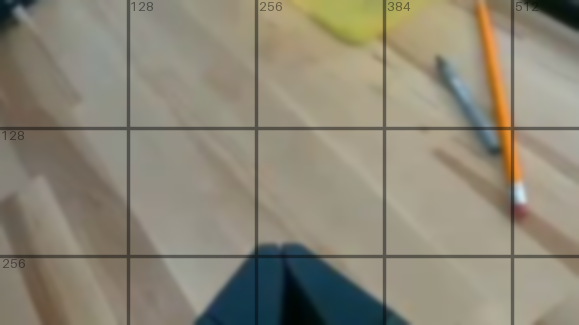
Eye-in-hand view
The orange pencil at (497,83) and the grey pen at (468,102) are 2.3 cm apart.
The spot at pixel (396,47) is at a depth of 43.1 cm.
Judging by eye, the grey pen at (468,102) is 38.6 cm from the camera.
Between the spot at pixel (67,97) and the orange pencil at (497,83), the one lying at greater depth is the spot at pixel (67,97).
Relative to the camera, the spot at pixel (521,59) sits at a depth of 40.2 cm.
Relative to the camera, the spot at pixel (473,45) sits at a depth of 41.8 cm.
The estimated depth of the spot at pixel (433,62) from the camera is 41.5 cm.
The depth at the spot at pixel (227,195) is 37.9 cm.
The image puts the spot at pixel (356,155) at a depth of 37.9 cm.
